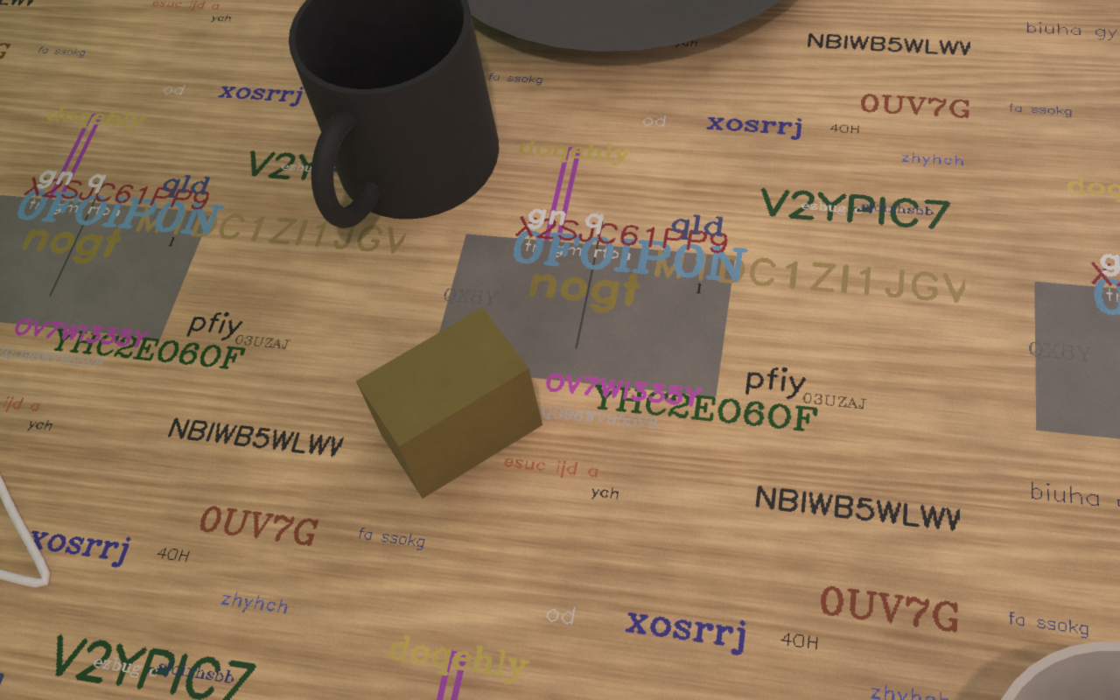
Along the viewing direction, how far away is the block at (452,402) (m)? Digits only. 0.521
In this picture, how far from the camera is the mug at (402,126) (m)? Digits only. 0.581
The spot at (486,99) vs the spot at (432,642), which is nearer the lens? spot at (432,642)
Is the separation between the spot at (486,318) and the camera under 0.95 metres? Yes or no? Yes.
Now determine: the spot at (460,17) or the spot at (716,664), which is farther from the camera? spot at (460,17)
